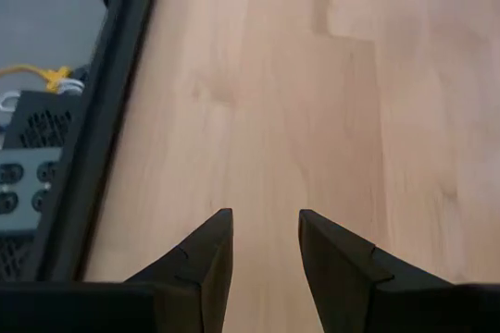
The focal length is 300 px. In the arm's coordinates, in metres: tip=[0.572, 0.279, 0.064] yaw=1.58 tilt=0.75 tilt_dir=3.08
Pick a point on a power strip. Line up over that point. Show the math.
Power strip: at (0, 189)
Where the gripper would land: (257, 244)
Error right in the picture ≈ -0.128 m
Error up in the picture ≈ 0.022 m
Picture right, in the arm's axes = (cos(yaw), sin(yaw)) = (cos(1.58), sin(1.58)) = (-0.009, 1.000)
Picture up, in the arm's axes = (-sin(yaw), cos(yaw)) = (-1.000, -0.009)
Move = error right × picture right + error up × picture up = -0.128 × (-0.009, 1.000) + 0.022 × (-1.000, -0.009) = (-0.021, -0.128) m
Goal = tip + move = (0.572, 0.279) + (-0.021, -0.128) = (0.551, 0.151) m
Length of the move = √((-0.021)² + (-0.128)²) = 0.130 m
Lined up to begin with (within 0.02 m)? 0.130 ≥ 0.02, so no
